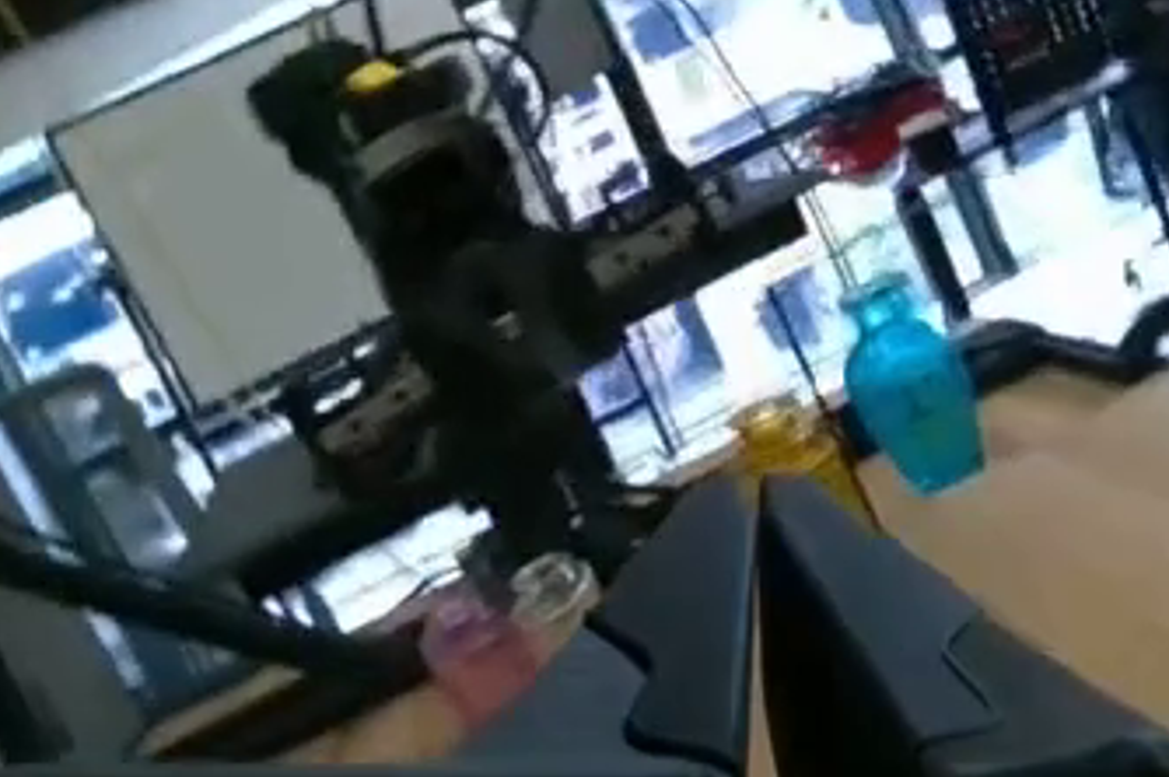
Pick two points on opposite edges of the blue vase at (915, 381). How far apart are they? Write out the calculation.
Actual size ~ 6.5 cm
Edges: (863, 416), (956, 354)
Size in the image = sqrt((956 - 863)**2 + (416 - 354)**2) = 112 px
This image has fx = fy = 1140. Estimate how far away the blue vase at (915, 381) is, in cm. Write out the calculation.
Depth = focal length * actual size / size in the image = 1140 * 6.5 / 112 = 66.2 cm
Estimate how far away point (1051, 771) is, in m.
0.05
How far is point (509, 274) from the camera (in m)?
0.42
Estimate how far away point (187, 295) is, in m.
2.88
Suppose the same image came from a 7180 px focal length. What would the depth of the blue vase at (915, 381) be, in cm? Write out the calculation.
Depth = focal length * actual size / size in the image = 7180 * 6.5 / 112 = 416.7 cm
